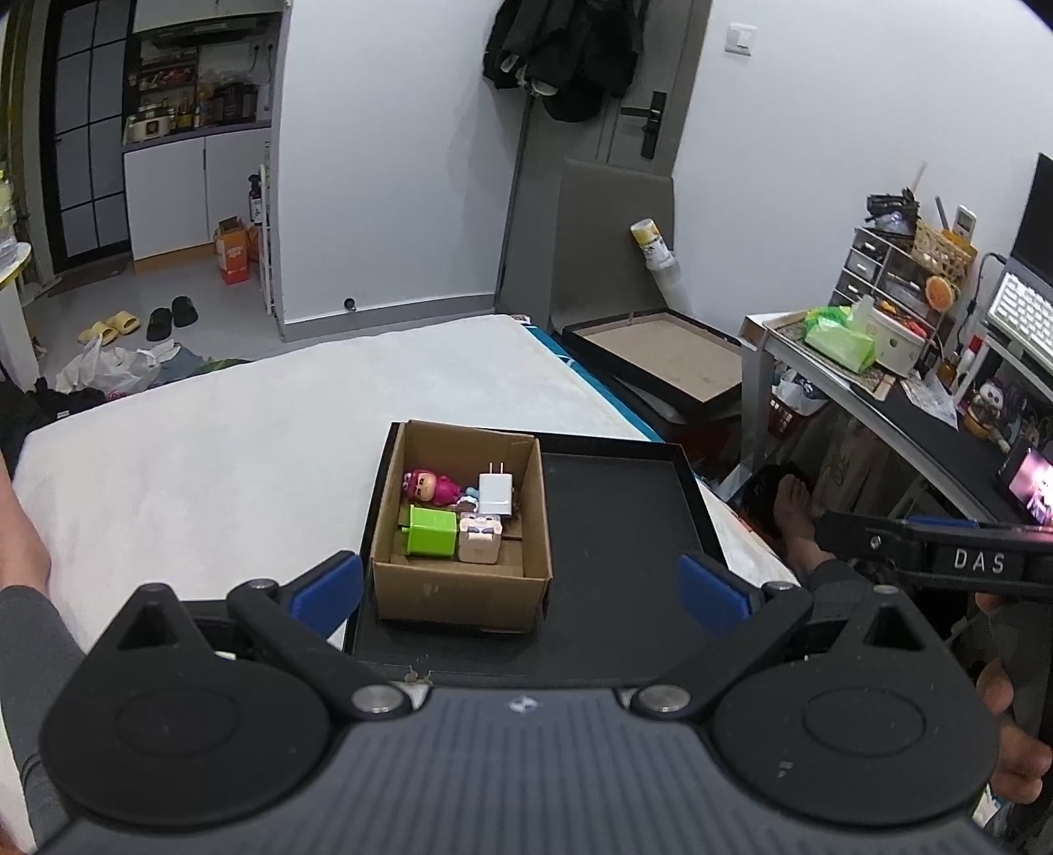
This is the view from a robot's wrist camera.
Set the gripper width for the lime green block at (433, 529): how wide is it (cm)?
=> Approx. 5.0 cm.
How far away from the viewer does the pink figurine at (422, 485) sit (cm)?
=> Approx. 54.1 cm.
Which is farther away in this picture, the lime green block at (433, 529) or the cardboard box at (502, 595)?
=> The lime green block.
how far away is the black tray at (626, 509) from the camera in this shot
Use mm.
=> Approx. 616 mm.
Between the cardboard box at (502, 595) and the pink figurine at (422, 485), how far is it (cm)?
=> Approx. 18.4 cm.
